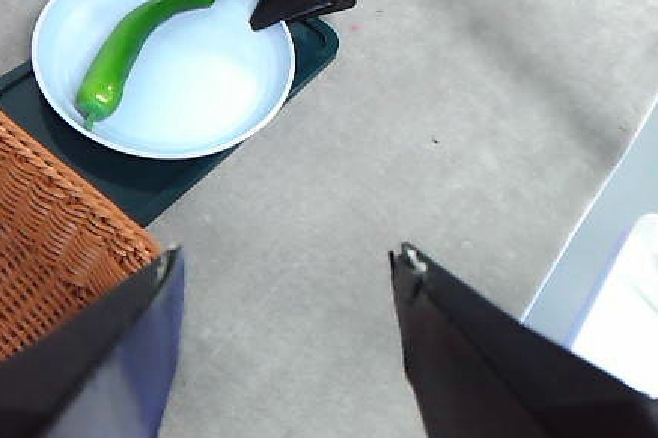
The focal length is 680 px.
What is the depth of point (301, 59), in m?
0.588
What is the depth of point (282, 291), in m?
0.468
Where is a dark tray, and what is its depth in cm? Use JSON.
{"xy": [145, 185], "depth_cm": 49.0}
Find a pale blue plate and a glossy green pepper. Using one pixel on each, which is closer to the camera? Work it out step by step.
Pale blue plate: pixel (211, 77), depth ≈ 55.9 cm
Glossy green pepper: pixel (101, 91), depth ≈ 49.5 cm
Compare the depths: 49.5 < 55.9
Closer to the camera: glossy green pepper
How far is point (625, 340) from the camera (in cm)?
49.3
